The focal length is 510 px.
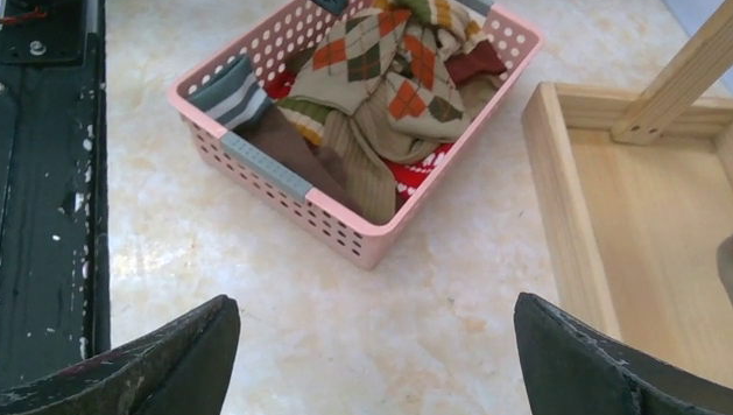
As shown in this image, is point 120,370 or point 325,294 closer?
point 120,370

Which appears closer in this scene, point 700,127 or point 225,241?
point 225,241

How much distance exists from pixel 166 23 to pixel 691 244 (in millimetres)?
582

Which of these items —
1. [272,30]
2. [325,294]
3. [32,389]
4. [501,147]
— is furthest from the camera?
[501,147]

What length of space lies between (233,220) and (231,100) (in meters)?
0.100

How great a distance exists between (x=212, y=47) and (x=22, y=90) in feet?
0.585

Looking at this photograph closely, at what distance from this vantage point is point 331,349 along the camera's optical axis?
386 millimetres

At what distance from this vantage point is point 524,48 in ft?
1.646

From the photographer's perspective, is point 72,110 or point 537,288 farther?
point 72,110

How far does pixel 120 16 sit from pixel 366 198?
0.347 m

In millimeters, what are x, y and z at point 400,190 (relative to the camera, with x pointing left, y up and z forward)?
(-30, 14, 444)

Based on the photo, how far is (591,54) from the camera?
0.612 meters

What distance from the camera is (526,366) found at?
136 millimetres

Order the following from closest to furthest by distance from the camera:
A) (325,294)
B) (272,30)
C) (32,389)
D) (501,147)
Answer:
(32,389) < (325,294) < (272,30) < (501,147)

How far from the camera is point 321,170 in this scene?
396mm

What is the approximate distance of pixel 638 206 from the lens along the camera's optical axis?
486 millimetres

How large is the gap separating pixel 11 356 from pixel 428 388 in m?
0.300

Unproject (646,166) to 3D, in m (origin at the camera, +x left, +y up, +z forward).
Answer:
(-0.294, 0.044, 0.517)

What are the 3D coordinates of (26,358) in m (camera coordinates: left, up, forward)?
(0.240, -0.107, 0.358)

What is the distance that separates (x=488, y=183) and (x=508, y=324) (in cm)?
14.3

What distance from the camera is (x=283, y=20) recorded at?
47.1cm

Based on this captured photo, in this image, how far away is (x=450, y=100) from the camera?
1.562 feet

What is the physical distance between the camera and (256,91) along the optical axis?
45.7 centimetres
